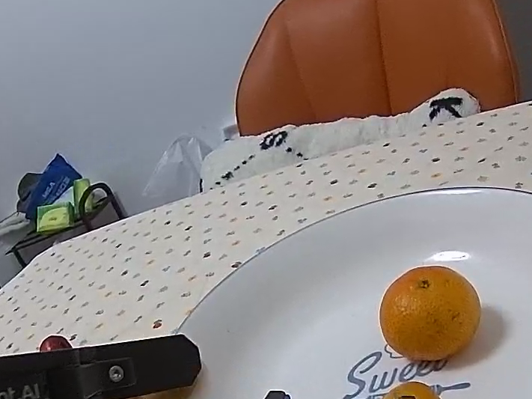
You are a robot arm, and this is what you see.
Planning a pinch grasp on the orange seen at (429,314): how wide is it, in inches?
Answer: ~1.7 inches
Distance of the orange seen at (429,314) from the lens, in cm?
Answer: ~22.2 centimeters
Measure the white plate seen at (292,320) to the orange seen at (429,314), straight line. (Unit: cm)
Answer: ~9.1 centimeters
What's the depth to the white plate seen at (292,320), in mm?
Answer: ~290 millimeters
